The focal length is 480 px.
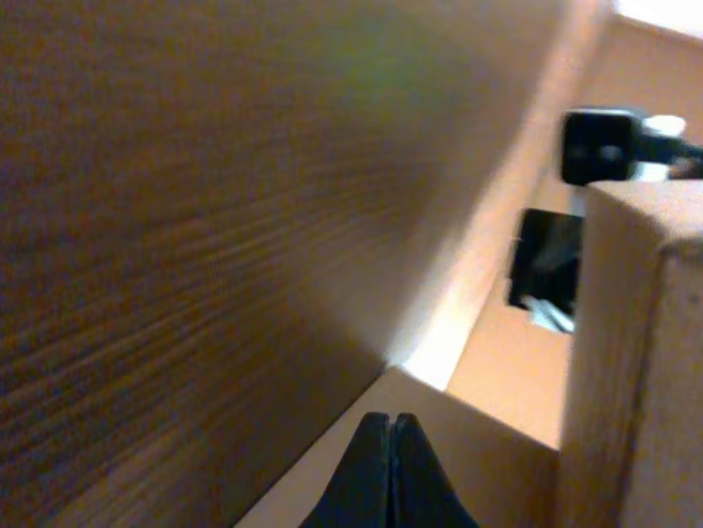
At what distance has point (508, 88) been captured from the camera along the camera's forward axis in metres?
0.256

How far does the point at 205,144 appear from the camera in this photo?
0.244 ft

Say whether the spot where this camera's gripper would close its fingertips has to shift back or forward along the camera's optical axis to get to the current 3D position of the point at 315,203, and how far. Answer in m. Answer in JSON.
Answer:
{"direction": "forward", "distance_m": 0.020}

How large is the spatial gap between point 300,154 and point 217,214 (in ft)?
0.081

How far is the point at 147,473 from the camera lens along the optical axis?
99mm

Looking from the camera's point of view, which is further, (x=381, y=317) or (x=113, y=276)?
(x=381, y=317)

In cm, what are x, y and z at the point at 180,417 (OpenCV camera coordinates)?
(-3.5, 3.1, 10.1)

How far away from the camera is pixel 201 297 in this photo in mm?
90

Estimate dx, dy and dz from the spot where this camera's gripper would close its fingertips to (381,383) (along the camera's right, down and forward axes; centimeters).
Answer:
(0.8, 3.0, 16.1)

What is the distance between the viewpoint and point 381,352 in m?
0.243

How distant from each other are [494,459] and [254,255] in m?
0.171

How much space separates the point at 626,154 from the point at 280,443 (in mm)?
228

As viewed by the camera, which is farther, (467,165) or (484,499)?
(467,165)

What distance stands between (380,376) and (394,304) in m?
0.055

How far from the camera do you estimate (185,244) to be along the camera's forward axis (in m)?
0.080

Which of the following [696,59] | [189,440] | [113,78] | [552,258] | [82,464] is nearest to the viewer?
[113,78]

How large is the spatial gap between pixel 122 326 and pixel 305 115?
50 millimetres

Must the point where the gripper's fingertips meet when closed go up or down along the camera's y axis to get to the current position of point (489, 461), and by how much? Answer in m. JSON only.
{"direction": "down", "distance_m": 0.057}

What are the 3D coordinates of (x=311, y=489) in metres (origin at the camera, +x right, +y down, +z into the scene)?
(-0.014, 0.082, 0.176)

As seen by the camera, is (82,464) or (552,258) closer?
(82,464)

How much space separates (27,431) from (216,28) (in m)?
0.061

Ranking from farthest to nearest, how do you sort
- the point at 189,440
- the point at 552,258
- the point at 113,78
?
1. the point at 552,258
2. the point at 189,440
3. the point at 113,78

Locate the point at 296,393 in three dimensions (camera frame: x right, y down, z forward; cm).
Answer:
(-1.7, 4.2, 15.6)

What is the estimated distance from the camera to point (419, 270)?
0.248 metres

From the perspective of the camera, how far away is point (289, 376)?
0.476 ft

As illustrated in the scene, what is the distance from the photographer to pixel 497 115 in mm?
258

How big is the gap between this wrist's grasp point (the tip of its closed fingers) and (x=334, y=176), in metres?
0.061
